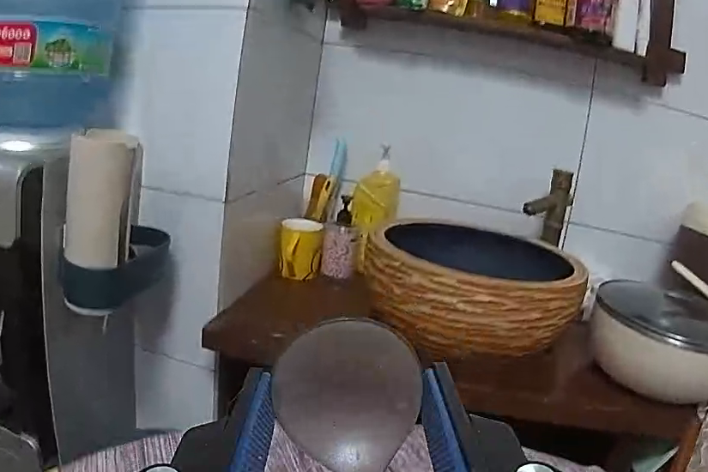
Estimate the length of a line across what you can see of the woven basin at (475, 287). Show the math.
Physical size: about 34.4 cm
Opposite edges: (365, 277), (580, 315)
Size in the image = sqrt((580 - 365)^2 + (315 - 277)^2) = 218 px
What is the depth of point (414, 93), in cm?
107.7
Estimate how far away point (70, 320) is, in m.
0.680
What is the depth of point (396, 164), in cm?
111.5
